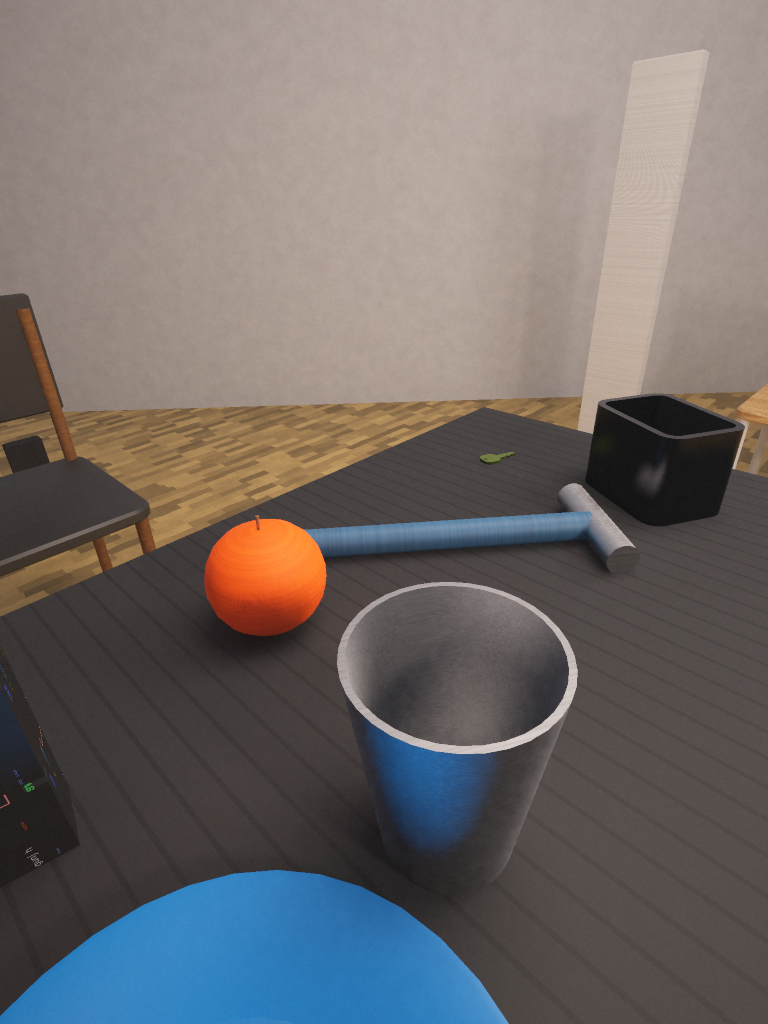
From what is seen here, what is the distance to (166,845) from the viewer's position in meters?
0.27

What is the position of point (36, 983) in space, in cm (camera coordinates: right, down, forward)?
(-13.0, 17.6, 20.8)

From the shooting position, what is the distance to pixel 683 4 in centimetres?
234.1

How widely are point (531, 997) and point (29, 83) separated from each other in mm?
3447

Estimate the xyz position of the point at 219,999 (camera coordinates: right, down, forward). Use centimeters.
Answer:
(-6.2, 18.3, 21.0)

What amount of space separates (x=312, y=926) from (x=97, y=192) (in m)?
3.25

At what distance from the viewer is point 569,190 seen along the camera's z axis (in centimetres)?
266.9

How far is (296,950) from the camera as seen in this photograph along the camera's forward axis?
0.719ft

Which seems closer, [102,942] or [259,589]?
[102,942]

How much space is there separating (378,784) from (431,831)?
0.086 feet

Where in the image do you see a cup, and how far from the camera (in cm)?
[456, 696], 27.7 cm

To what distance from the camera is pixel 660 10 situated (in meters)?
2.35

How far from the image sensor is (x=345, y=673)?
8.24 inches

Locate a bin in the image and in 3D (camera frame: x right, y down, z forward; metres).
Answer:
(660, 461), at (0.239, -0.044, 0.481)

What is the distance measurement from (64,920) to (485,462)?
524 mm

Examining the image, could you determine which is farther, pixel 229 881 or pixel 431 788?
pixel 229 881

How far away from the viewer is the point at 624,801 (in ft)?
0.92

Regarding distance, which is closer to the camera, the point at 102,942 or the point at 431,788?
the point at 431,788

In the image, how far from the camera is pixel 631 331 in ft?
6.43
